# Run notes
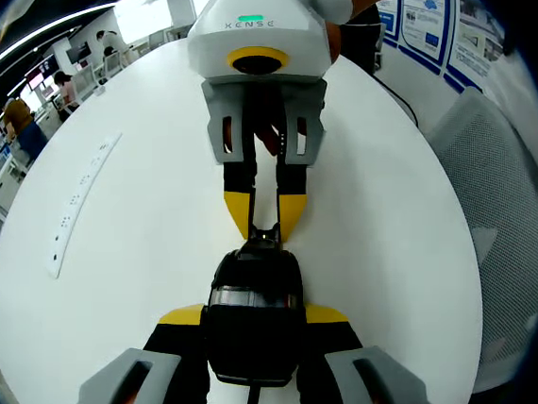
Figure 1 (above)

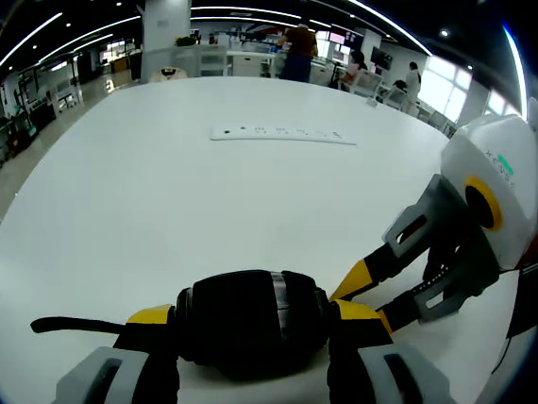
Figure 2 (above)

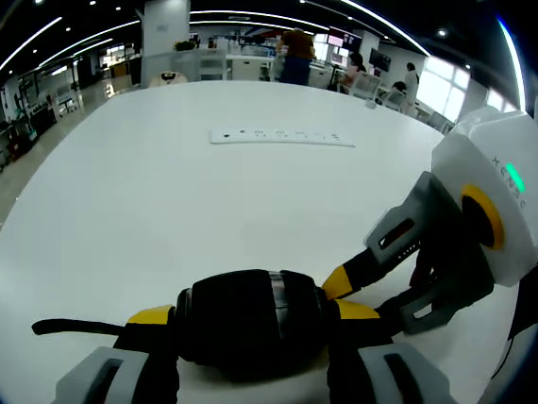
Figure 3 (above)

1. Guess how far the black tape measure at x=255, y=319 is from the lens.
~7 cm
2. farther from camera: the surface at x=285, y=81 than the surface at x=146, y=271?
yes
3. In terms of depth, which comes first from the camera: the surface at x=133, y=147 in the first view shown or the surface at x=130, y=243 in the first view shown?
the surface at x=130, y=243 in the first view shown
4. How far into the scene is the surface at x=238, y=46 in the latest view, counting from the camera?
~389 cm
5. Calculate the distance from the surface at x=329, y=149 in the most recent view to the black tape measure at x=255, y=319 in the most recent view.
~34 cm
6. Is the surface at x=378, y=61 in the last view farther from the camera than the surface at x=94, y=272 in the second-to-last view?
yes
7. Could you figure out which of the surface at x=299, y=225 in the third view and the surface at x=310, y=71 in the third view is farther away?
the surface at x=310, y=71 in the third view
